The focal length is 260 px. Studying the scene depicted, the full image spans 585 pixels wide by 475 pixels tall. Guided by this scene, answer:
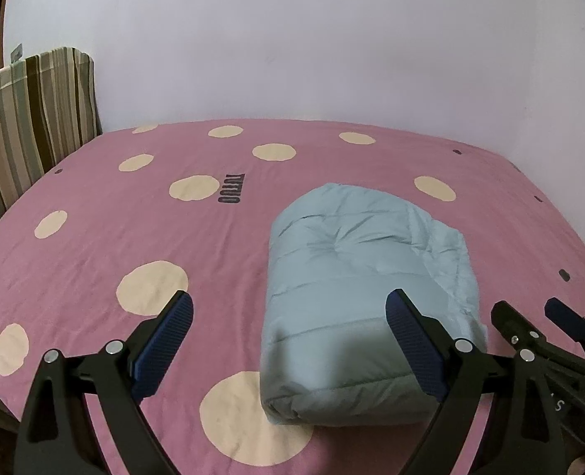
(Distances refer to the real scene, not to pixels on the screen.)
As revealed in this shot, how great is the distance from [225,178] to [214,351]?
0.358 m

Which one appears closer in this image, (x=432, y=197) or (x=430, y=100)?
(x=432, y=197)

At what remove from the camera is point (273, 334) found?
0.653 ft

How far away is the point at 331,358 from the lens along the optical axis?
0.164 metres

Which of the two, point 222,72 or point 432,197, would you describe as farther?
point 222,72

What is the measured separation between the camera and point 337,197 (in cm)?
30.8

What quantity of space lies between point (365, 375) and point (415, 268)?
0.408ft

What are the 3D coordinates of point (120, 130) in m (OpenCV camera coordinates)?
(-0.706, -0.429, 0.792)

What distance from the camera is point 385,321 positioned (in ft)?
0.595

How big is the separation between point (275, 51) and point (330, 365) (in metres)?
0.836

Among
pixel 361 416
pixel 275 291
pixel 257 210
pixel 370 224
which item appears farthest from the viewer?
pixel 257 210

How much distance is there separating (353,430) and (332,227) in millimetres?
213

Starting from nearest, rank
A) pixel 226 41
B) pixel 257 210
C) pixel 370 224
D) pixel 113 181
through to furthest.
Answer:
pixel 370 224 → pixel 257 210 → pixel 113 181 → pixel 226 41

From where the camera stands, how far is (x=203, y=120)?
80.5 cm

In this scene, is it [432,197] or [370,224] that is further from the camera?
[432,197]

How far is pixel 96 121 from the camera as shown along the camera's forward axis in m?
0.773

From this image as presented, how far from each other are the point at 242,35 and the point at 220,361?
0.860m

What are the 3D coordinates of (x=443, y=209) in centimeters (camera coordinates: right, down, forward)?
(30.6, -5.4, 44.7)

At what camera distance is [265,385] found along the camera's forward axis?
0.165 metres

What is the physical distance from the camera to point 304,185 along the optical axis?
482 mm

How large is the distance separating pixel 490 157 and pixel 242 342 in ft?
3.334

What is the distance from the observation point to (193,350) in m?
0.229

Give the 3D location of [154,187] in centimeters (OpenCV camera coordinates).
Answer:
(-28.5, -10.0, 46.1)
